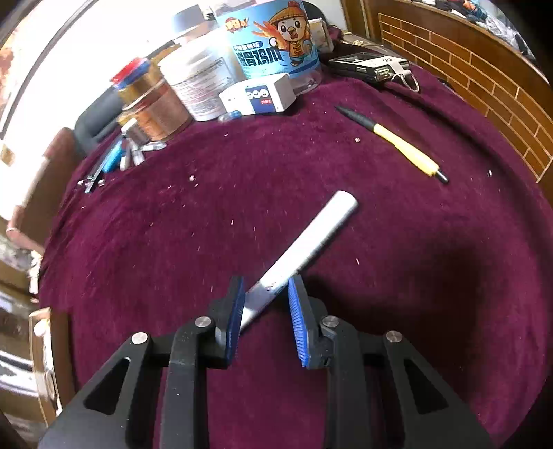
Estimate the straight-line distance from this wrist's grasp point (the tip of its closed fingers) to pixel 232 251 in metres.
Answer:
0.043

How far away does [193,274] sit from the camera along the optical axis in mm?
161

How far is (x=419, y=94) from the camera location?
0.144 m

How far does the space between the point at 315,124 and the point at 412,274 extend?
0.521ft

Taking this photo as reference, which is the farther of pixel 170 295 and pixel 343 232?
pixel 170 295

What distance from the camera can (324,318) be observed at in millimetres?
78

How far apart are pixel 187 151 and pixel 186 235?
0.116 metres

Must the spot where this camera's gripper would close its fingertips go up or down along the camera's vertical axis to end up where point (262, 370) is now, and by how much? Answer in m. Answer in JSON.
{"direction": "down", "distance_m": 0.055}

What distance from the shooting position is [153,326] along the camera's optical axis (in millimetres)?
151

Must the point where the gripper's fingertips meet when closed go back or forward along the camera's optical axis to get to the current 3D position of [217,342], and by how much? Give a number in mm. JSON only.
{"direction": "back", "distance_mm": 61}

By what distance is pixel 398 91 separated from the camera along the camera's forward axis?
0.159 meters

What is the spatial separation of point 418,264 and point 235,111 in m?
0.235

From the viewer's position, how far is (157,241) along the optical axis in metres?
0.190

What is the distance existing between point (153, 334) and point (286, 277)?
0.413ft

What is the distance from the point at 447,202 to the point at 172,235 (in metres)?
0.236

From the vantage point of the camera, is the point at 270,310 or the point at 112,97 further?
the point at 112,97

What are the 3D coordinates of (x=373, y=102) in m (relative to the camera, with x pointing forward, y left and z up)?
(0.173, -0.112, 0.129)

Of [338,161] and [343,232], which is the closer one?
[343,232]

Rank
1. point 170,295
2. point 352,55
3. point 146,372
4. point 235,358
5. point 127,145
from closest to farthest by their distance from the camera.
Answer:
point 146,372, point 235,358, point 170,295, point 352,55, point 127,145

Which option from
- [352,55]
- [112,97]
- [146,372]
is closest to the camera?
[146,372]

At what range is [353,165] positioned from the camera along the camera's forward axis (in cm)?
15.6

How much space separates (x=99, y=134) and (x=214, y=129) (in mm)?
1420

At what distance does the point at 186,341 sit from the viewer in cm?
6.3

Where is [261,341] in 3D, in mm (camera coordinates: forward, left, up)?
(123, 3, -74)

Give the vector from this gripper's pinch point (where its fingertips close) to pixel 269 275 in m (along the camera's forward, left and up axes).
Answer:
(0.008, -0.001, 0.004)

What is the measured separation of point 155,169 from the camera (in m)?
0.247

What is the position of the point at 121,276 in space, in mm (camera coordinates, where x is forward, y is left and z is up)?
(189, 156, -55)
